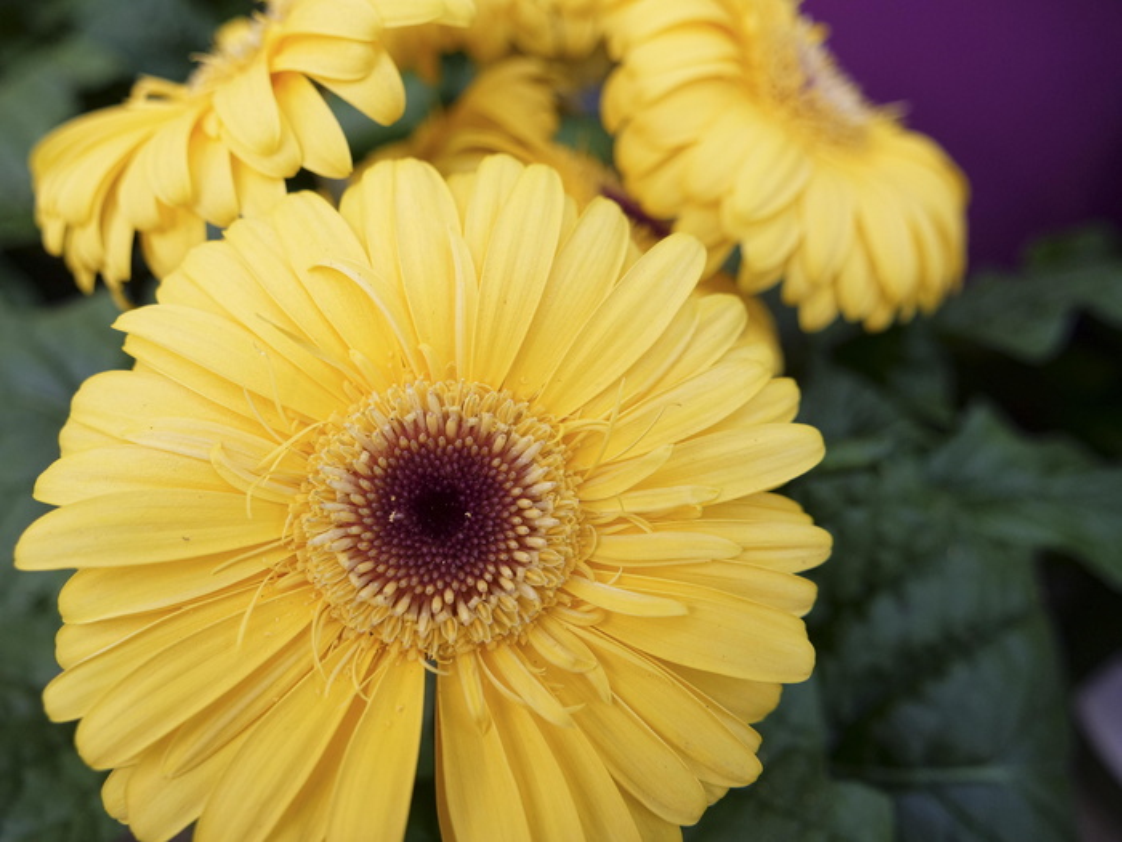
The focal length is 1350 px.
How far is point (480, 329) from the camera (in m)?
0.160
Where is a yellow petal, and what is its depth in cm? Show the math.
Pixel: (145, 530)
Endpoints: (16, 546), (286, 514)
Apparent size = √((286 - 16)² + (546 - 514)²) = 272 px
Actual size ≈ 2.9 cm
Depth = focal length · actual size / apparent size = 1350 · 2.9 / 272 = 14.4 cm
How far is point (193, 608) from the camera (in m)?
0.151
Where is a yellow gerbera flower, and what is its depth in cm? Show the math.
Pixel: (427, 528)
Endpoints: (23, 566), (818, 457)
Apparent size = √((818 - 23)² + (566 - 457)²) = 802 px
Actual size ≈ 9.2 cm
Depth = focal length · actual size / apparent size = 1350 · 9.2 / 802 = 15.5 cm
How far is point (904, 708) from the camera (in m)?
0.223
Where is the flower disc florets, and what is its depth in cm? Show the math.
Pixel: (438, 517)
Endpoints: (300, 552), (573, 485)
Apparent size = √((573 - 300)² + (552 - 485)²) = 281 px
Actual size ≈ 3.4 cm
Depth = focal length · actual size / apparent size = 1350 · 3.4 / 281 = 16.3 cm
